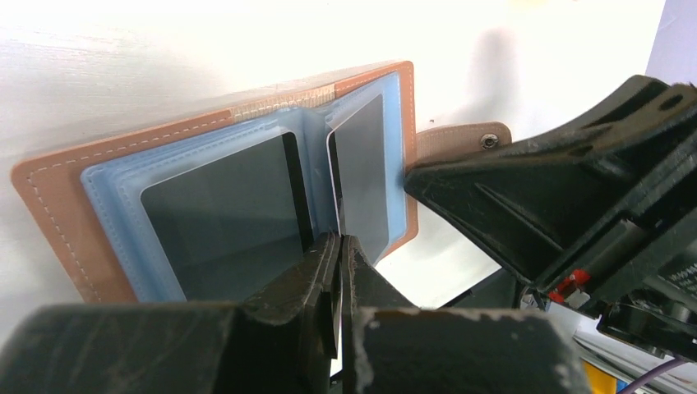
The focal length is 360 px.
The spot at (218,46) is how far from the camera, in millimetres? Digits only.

119

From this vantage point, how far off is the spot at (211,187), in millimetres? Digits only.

114

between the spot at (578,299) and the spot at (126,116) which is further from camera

spot at (578,299)

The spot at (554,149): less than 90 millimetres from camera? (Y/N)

N

